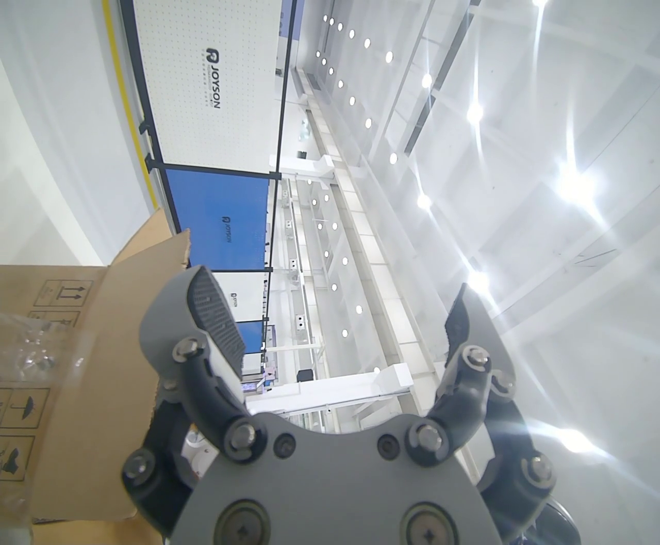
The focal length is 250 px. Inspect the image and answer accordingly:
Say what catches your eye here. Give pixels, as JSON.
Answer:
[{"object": "clear plastic bag", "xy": [31, 341]}]

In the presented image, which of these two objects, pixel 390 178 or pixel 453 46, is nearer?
pixel 453 46

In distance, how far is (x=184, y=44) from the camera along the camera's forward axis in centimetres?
158.4

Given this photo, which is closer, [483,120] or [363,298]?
[483,120]

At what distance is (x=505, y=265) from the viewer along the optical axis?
13.724ft

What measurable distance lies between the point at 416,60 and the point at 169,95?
571.2 centimetres

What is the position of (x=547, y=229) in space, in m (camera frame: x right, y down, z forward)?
(3.171, -0.637, 3.573)

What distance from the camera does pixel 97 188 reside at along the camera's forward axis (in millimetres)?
1418

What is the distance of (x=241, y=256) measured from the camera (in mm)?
3176

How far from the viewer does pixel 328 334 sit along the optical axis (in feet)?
23.272

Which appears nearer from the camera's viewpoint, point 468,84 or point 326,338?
point 468,84

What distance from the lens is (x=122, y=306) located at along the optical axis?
226 mm

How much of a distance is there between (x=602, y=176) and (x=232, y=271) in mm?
4996

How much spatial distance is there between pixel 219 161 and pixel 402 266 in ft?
15.603

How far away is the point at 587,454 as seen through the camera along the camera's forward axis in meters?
2.993

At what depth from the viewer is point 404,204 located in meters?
6.115

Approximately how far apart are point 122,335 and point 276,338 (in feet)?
21.902

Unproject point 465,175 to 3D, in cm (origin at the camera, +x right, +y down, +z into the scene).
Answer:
(246.1, -184.5, 464.5)
